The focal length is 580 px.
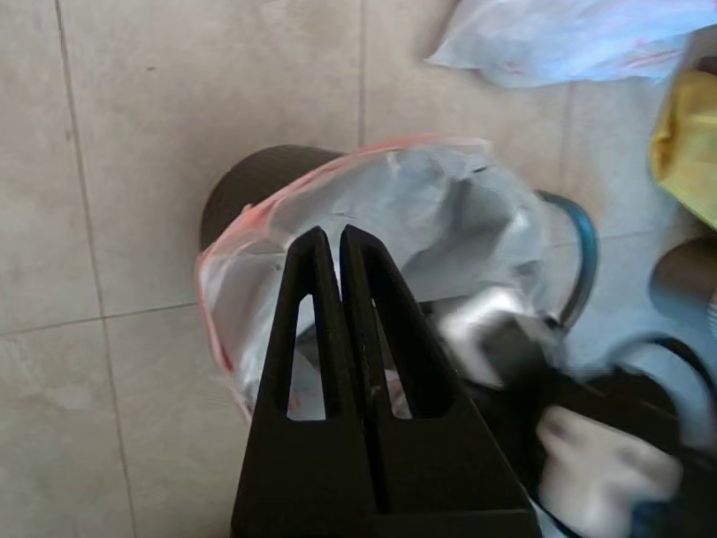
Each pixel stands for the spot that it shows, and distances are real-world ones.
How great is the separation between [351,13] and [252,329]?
402mm

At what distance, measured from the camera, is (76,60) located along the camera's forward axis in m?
0.504

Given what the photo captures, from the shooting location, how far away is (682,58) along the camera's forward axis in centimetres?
82.9

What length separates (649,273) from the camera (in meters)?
0.940

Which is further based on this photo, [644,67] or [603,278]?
[603,278]

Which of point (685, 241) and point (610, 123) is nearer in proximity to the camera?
point (610, 123)

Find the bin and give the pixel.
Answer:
(244,188)

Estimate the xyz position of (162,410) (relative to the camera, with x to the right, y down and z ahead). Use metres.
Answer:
(-0.232, 0.166, 0.652)

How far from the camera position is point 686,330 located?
1.013 meters

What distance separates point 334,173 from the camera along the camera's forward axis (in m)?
0.367

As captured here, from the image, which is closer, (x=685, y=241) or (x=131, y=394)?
(x=131, y=394)

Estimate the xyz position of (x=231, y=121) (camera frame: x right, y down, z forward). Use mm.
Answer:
(-133, -153, 586)

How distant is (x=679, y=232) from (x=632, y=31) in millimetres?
411

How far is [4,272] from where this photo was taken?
1.740ft

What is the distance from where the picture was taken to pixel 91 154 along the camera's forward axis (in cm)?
53.4

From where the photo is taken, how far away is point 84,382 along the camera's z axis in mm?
600

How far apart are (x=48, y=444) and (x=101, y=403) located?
74 mm

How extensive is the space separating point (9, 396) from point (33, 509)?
149 mm
